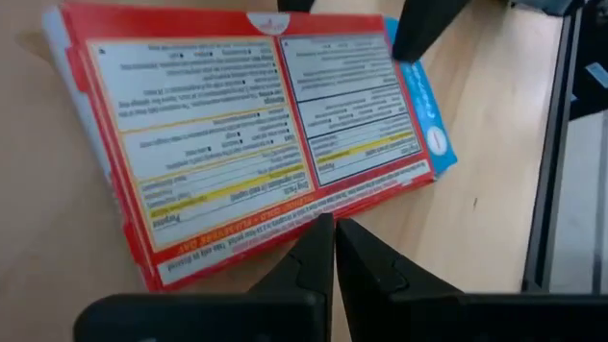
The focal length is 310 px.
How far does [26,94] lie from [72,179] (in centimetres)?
3.0

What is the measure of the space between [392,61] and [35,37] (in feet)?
0.440

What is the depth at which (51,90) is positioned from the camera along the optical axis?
0.323 feet

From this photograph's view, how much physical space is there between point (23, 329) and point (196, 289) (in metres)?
0.044

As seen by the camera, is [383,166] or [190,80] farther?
[383,166]

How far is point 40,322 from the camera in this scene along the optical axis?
84 mm

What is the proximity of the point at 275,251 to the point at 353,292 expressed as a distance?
42 millimetres

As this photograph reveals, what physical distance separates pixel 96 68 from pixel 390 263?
0.095 meters

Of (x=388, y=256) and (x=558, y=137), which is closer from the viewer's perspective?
(x=388, y=256)

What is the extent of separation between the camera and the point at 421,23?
9.4 centimetres

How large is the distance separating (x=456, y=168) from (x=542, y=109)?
0.103 metres

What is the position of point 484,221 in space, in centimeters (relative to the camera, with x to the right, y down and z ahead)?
(9.5, 2.7, 16.2)

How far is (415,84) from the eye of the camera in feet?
0.484

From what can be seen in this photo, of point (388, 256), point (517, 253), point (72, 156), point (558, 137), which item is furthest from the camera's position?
point (558, 137)

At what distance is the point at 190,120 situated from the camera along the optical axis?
99 mm

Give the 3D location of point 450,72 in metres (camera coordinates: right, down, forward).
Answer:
(0.085, -0.057, 0.180)

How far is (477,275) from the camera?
151 mm

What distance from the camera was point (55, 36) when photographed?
87 millimetres

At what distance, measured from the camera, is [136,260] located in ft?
0.297

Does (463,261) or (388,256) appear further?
(463,261)

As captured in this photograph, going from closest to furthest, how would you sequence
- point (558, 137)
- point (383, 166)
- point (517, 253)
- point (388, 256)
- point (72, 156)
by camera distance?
point (388, 256)
point (72, 156)
point (383, 166)
point (517, 253)
point (558, 137)

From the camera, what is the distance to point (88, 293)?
9.0 centimetres

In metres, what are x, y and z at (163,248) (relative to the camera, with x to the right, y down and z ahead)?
(-0.042, 0.023, 0.091)
